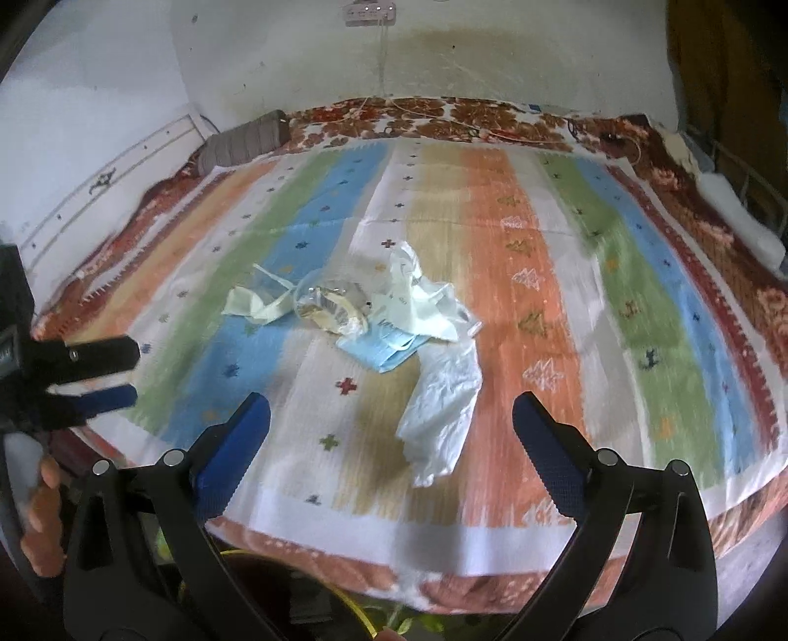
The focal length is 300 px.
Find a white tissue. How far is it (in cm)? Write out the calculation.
Position in the image: (433, 428)
Edge pixels: (407, 403), (471, 420)
Span in the image = √((471 - 407)² + (420 - 403)²) = 66 px
Physical span ≈ 5.4 cm
Distance = focal length · physical span / span in the image = 300 · 5.4 / 66 = 24.5 cm
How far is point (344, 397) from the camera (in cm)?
27.2
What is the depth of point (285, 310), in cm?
34.1
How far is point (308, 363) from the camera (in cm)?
30.4
